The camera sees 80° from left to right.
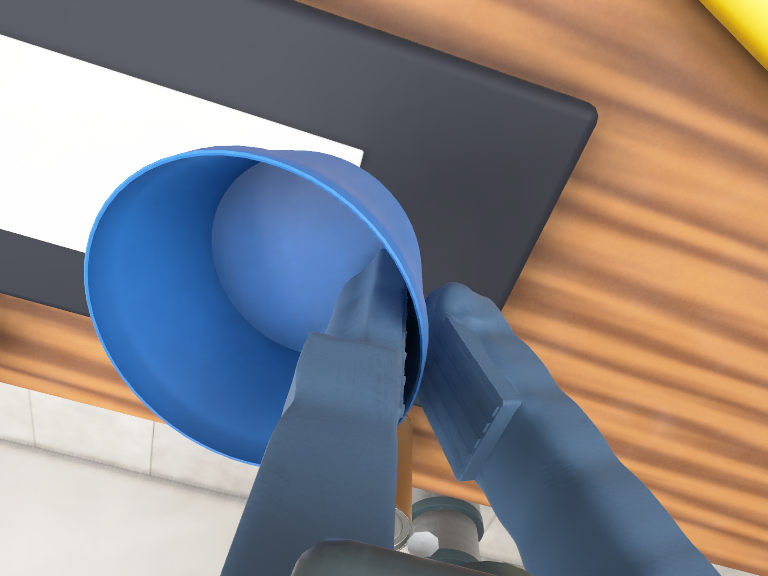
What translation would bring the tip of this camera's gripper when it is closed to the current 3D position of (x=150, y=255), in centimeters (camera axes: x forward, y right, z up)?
(-1.7, -7.2, 1.3)

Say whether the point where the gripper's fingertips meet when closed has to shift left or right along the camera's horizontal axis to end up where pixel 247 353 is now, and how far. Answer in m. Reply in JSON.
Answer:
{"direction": "left", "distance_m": 0.052}

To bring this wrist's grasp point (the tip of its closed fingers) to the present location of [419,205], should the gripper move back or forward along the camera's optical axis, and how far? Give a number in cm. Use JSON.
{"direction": "forward", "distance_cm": 10.4}

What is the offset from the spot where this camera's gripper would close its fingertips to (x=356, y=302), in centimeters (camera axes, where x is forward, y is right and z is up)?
(-2.8, -1.1, -0.1)

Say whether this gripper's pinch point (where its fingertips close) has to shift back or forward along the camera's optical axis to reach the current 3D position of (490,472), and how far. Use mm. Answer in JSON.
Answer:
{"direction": "back", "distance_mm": 43}

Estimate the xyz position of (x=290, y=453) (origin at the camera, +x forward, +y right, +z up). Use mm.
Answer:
(67, -14, -24)

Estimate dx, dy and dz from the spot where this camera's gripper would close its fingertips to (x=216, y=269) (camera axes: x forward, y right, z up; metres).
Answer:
(0.012, -0.063, 0.010)

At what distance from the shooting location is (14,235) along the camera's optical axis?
27.9 centimetres

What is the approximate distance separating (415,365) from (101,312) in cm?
8.5

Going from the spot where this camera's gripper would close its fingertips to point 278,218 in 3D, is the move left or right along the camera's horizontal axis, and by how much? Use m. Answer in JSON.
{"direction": "left", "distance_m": 0.038}

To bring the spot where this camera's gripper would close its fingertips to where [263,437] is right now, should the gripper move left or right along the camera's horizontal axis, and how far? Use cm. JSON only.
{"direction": "left", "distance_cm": 4.0}

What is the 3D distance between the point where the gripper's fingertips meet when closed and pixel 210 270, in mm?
66

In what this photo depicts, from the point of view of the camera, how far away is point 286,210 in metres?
0.15

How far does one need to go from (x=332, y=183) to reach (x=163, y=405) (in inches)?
3.39

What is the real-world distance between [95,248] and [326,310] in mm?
72

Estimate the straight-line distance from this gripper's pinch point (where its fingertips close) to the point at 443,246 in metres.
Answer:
0.12

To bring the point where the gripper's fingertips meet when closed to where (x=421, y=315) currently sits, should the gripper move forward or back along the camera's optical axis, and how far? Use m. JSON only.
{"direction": "back", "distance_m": 0.050}

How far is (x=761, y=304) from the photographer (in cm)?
30.8

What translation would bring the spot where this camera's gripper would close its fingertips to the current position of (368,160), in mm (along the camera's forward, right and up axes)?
(94, -12, 71)

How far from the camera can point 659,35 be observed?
0.24 m
